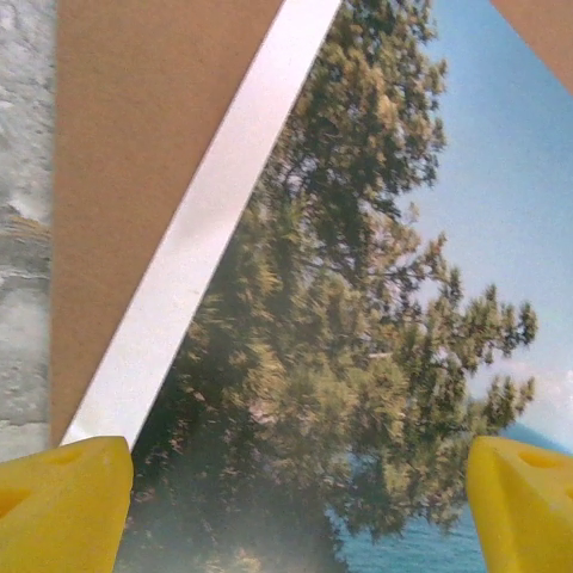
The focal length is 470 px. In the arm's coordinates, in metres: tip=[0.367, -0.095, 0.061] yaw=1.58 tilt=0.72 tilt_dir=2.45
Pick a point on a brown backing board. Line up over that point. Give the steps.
Brown backing board: at (149, 74)
Spot straight below the gripper: (222, 423)
Gap right in the picture ~ -0.023 m
Gap up in the picture ~ 0.094 m
Picture right, in the arm's axes = (cos(yaw), sin(yaw)) = (cos(1.58), sin(1.58)) = (-0.009, 1.000)
Picture up, in the arm's axes = (-sin(yaw), cos(yaw)) = (-1.000, -0.009)
Move = gap right * picture right + gap up * picture up = -0.023 * (-0.009, 1.000) + 0.094 * (-1.000, -0.009) = (-0.094, -0.024) m
Goal = tip + move = (0.367, -0.095) + (-0.094, -0.024) = (0.273, -0.119) m
Distance to move = sqrt((-0.094)**2 + (-0.024)**2) = 0.097 m
Lined up already (within 0.02 m)? 0.097 >= 0.02, so no
